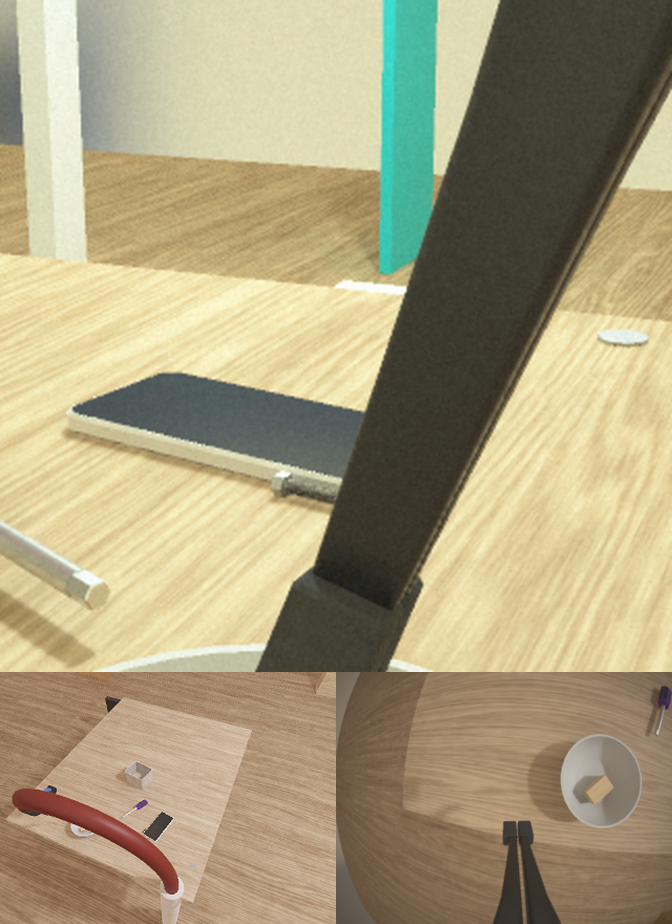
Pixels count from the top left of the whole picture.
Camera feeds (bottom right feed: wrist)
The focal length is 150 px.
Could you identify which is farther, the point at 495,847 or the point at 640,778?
the point at 495,847

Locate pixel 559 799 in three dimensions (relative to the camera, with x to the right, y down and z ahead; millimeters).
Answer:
(82, 2, 216)

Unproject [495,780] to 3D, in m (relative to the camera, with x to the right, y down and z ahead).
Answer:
(-0.013, -0.027, 0.237)

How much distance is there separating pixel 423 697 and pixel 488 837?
0.86m

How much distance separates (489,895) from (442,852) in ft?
1.67

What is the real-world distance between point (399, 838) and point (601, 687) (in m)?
1.70

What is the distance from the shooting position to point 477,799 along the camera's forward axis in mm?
247

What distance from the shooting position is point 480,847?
99.4 cm

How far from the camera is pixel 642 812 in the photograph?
18.0 centimetres

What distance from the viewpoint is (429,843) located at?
1.11m

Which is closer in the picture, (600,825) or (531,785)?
(600,825)

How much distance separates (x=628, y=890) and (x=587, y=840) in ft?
3.92

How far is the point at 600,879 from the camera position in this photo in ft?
2.64

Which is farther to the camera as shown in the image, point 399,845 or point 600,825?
point 399,845

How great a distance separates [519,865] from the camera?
36.83 inches

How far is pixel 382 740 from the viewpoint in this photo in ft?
3.92

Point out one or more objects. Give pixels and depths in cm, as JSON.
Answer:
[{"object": "block", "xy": [598, 789], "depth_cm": 17.4}, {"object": "bowl", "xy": [594, 765], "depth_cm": 19.4}]

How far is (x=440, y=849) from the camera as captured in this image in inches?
42.73
